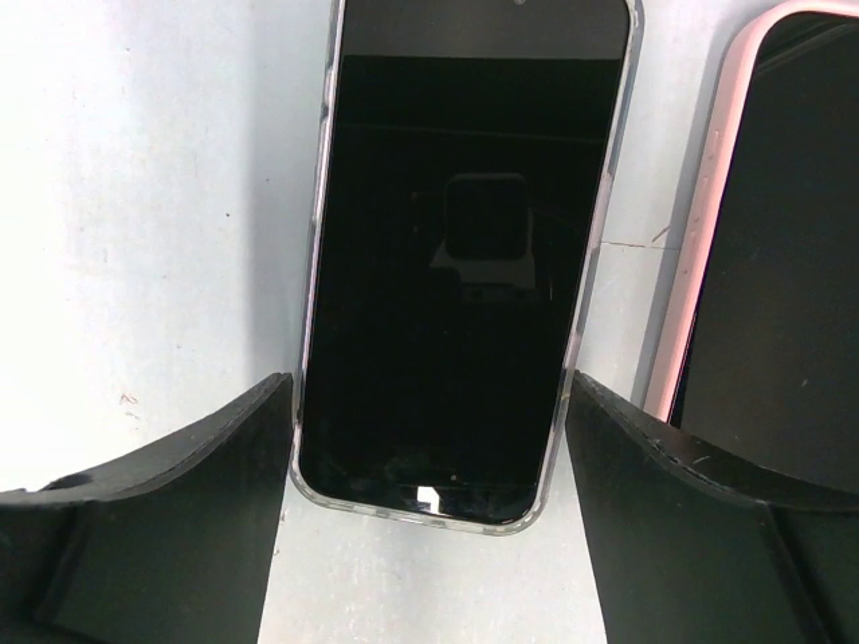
- What is the forward (approach-axis) distance from the jaw tips to the phone at (473,114)?
- 4.3 cm
- Need to know: does aligning with the phone at (473,114) require a leftward move of the jaws? (Y/N)
- N
